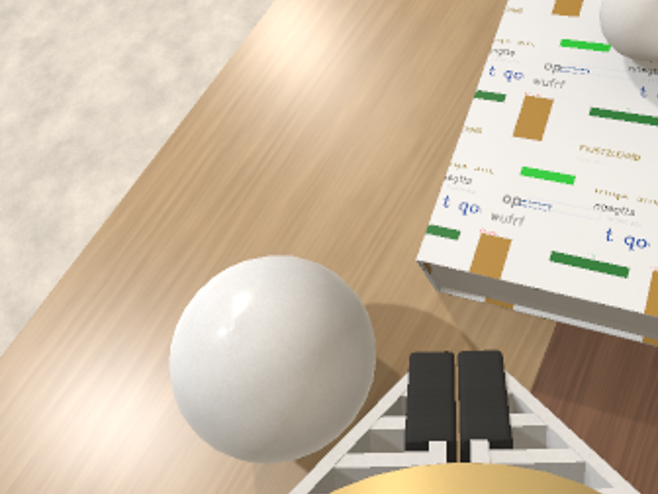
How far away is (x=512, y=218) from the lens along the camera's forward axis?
245 millimetres

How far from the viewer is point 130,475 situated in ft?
0.971

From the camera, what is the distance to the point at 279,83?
1.147 ft

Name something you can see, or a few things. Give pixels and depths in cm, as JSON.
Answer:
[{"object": "ball", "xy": [273, 359], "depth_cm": 22.3}, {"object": "book", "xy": [641, 148], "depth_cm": 23.8}]

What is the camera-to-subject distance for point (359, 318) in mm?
242

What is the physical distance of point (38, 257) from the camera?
123.9 centimetres

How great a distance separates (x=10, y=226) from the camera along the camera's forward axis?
1.287 metres

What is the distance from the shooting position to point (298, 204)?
0.318 m

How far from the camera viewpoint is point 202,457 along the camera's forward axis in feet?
0.946
